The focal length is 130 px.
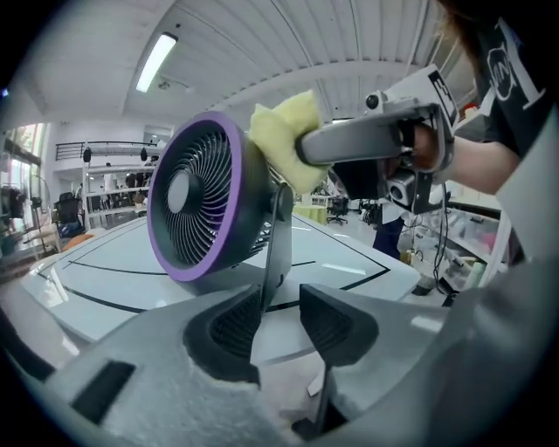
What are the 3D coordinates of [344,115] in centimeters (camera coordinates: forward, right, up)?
(262.0, 163.0, 260.3)

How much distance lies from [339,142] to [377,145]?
35mm

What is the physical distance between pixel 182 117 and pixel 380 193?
444.0 cm

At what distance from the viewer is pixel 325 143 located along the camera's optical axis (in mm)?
96

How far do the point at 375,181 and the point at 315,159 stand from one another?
8.8 centimetres

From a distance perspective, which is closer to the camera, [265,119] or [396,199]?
[265,119]

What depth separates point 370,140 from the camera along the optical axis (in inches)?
3.43

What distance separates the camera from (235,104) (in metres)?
2.210

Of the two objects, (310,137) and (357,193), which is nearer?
(310,137)

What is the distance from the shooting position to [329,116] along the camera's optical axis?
276.7 centimetres

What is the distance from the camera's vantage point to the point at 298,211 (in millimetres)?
2104

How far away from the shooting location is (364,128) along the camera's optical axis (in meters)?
0.086

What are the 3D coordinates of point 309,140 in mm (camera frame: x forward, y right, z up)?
(99, 25, 65)

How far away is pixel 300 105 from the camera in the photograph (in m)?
0.095

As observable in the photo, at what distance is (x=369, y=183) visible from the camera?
0.445 ft

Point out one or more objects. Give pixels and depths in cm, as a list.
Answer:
- cloth (284, 140): 10.2 cm

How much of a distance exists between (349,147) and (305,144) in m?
0.037
